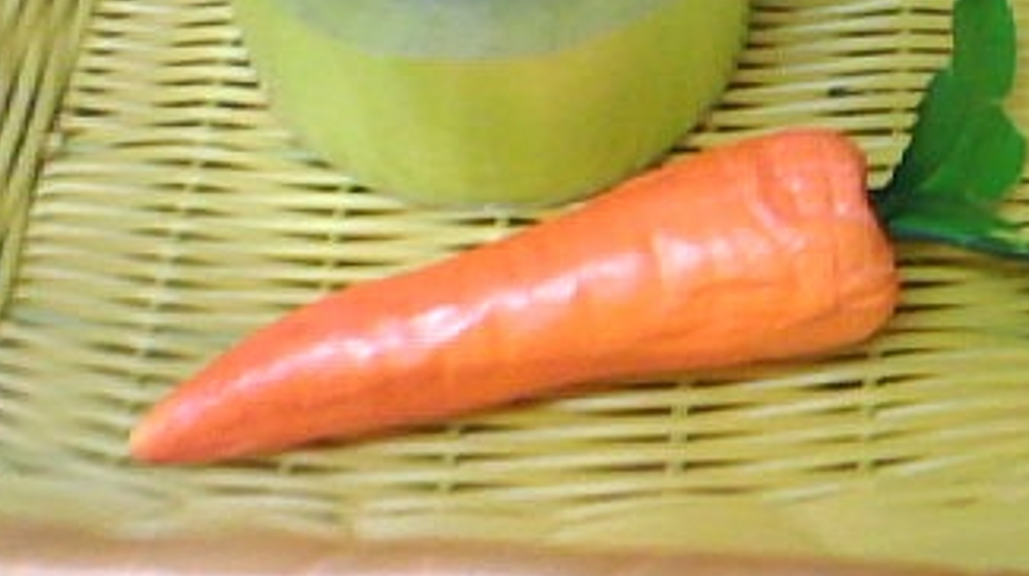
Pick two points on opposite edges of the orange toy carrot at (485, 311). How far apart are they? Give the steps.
Real span: about 12.6 cm
Opposite edges: (192, 377), (882, 224)
Span in the image = sqrt((882 - 192)^2 + (377 - 224)^2) = 707 px
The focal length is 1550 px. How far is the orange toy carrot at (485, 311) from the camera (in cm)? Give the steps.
Depth = focal length * real span / span in the image = 1550 * 12.6 / 707 = 27.6 cm
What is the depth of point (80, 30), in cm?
33.7
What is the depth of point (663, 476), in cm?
28.8
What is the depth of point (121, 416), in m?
0.295
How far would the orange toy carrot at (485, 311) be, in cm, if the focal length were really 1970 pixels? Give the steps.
Depth = focal length * real span / span in the image = 1970 * 12.6 / 707 = 35.1 cm
